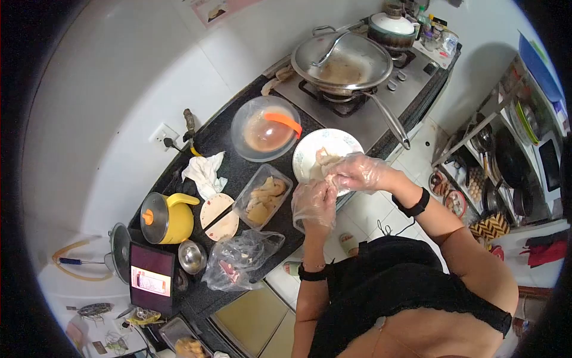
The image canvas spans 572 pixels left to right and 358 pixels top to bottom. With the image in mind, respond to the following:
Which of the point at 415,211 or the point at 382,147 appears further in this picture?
the point at 382,147

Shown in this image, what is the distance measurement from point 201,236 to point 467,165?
5.100 feet

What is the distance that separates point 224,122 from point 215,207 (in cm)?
31.1

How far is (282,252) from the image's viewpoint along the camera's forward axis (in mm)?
492

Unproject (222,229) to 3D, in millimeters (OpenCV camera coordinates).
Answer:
(-242, 167, 540)

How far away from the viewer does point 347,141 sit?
0.53 m

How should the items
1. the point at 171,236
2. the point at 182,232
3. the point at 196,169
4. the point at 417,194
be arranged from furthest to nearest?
the point at 196,169 → the point at 182,232 → the point at 171,236 → the point at 417,194

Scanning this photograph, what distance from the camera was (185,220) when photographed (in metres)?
0.53

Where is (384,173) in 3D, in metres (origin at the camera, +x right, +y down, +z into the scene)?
(0.167, -0.009, 0.320)

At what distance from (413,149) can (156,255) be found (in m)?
1.78

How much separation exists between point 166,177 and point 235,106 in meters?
0.40

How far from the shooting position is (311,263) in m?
0.34

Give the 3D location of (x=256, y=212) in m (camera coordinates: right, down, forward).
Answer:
(-0.115, 0.100, 0.507)

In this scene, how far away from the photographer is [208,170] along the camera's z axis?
59.6 cm

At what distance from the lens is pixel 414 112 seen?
552 mm

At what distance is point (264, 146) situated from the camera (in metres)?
0.60

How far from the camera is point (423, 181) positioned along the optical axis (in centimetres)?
120.6

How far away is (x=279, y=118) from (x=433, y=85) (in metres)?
0.69

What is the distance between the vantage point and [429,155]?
125.6 centimetres

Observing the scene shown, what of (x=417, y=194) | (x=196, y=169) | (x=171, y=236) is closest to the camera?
(x=417, y=194)

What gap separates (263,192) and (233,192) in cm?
12.1

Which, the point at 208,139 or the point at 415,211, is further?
the point at 208,139
